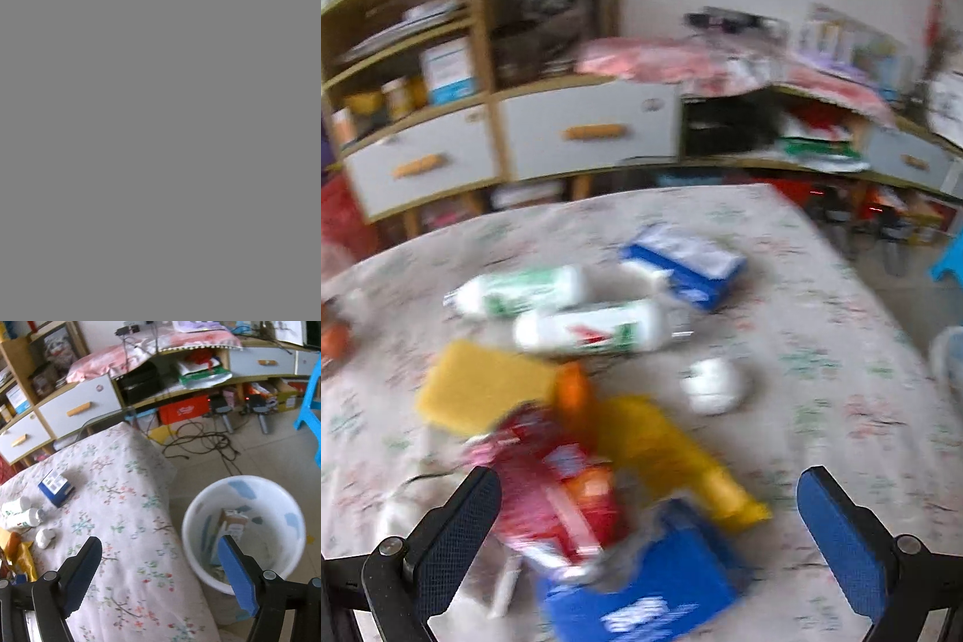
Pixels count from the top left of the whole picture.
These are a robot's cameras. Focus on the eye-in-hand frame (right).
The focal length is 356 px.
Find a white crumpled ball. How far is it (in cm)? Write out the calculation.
Location: (712, 383)
Edge pixels: (704, 359), (730, 411)
Size in pixels = sqrt((730 - 704)^2 + (411 - 359)^2) = 58 px
Real size: about 3.8 cm
Distance = focal length * real size / size in pixels = 356 * 3.8 / 58 = 23.3 cm
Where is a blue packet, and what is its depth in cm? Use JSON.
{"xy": [645, 608], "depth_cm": 13.5}
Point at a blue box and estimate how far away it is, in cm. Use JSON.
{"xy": [686, 264], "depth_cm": 27.4}
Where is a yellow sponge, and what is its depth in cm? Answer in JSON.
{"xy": [478, 383], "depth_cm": 19.8}
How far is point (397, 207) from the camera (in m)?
0.602
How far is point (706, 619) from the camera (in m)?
0.131
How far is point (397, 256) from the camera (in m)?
0.316
